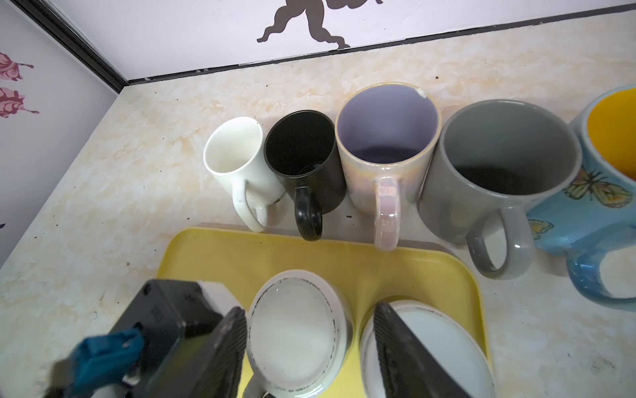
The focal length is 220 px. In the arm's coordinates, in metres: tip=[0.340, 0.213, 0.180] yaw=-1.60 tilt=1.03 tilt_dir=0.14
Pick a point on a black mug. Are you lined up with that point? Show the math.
Black mug: at (301, 148)
Spot straight below the gripper: (338, 322)
Offset right in the image: about -0.036 m
Offset up in the image: about 0.185 m
Image right, in the arm's axes = (cos(yaw), sin(yaw)) = (cos(-1.60), sin(-1.60)) = (-0.029, -1.000)
Image up, in the arm's axes = (-sin(yaw), cos(yaw)) = (1.000, -0.029)
Move = offset right * image right + offset up * image up = -0.036 * (-0.029, -1.000) + 0.185 * (1.000, -0.029) = (0.186, 0.031) m
Target = tip + move = (0.340, 0.213) + (0.186, 0.031) = (0.526, 0.244) m
Distance to move = sqrt(0.186^2 + 0.031^2) = 0.189 m
Lined up (within 0.02 m)? 0.189 >= 0.02, so no
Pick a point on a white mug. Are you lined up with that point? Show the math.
White mug: at (233, 152)
Spot straight below the gripper: (338, 322)
Offset right in the image: about -0.131 m
Offset up in the image: about 0.191 m
Image right, in the arm's axes = (cos(yaw), sin(yaw)) = (cos(-1.60), sin(-1.60)) = (-0.029, -1.000)
Image up, in the arm's axes = (-sin(yaw), cos(yaw)) = (1.000, -0.029)
Move = offset right * image right + offset up * image up = -0.131 * (-0.029, -1.000) + 0.191 * (1.000, -0.029) = (0.195, 0.125) m
Target = tip + move = (0.340, 0.213) + (0.195, 0.125) = (0.535, 0.338) m
Distance to move = sqrt(0.195^2 + 0.125^2) = 0.232 m
Lined up (within 0.02 m)? 0.232 >= 0.02, so no
